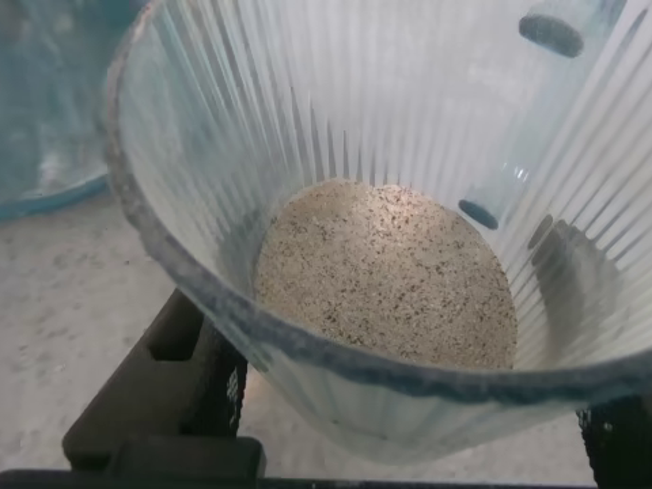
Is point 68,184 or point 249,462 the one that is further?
point 68,184

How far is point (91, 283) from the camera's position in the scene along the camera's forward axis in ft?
0.808

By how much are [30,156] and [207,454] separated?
0.240 m

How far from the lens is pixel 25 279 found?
233 millimetres

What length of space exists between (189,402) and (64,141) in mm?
231

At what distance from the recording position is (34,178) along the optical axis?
243mm

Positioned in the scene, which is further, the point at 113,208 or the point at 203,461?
the point at 113,208

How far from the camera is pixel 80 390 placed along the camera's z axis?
230 mm

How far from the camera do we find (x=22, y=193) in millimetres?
239

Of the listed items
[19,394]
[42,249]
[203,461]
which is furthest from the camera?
[42,249]

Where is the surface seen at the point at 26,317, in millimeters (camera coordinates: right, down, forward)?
(-146, 36, 229)

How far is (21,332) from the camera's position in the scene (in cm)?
22.6

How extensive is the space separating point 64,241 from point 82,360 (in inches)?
2.51

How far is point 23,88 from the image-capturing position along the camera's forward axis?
25.3 cm

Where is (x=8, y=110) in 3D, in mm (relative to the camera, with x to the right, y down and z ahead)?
(-166, -70, 247)

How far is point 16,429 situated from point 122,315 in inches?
2.62

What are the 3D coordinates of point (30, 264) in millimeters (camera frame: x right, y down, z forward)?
(-149, 10, 236)

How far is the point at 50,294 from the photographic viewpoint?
236 mm

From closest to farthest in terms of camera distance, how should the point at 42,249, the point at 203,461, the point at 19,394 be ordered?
1. the point at 203,461
2. the point at 19,394
3. the point at 42,249

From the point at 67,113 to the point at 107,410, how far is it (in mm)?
236

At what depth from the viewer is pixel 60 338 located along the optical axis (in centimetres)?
23.2
